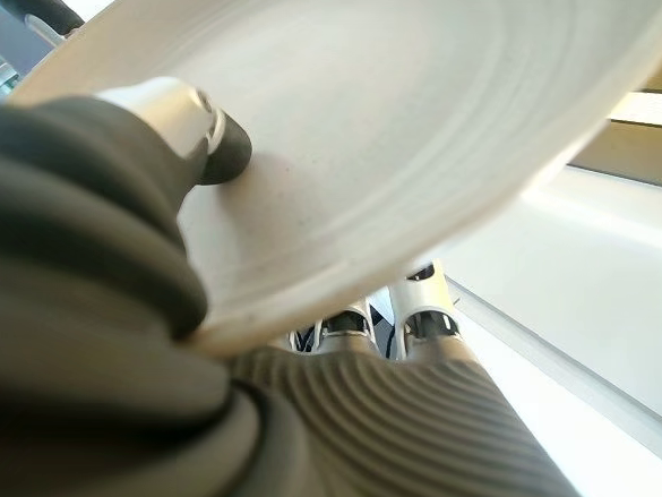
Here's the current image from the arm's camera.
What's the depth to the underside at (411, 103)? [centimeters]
11.3 cm
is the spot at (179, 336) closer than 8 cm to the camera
yes
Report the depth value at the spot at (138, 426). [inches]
1.7 in
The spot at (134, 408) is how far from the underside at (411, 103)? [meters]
0.112 m
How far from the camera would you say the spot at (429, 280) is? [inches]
3.7 in
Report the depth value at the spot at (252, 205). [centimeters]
11.1 cm
